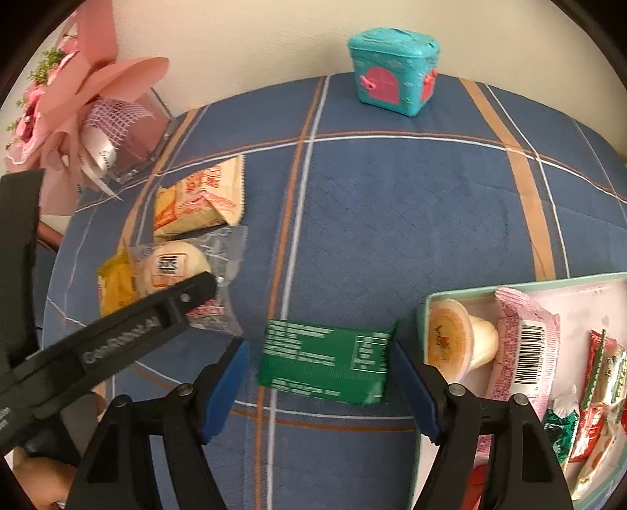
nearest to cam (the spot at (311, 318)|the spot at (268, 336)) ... The spot at (268, 336).
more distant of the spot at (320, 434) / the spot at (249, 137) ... The spot at (249, 137).
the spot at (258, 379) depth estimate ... 123 millimetres.
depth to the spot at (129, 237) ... 225 millimetres.
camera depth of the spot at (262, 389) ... 147 millimetres.
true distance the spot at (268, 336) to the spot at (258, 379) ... 25 millimetres.
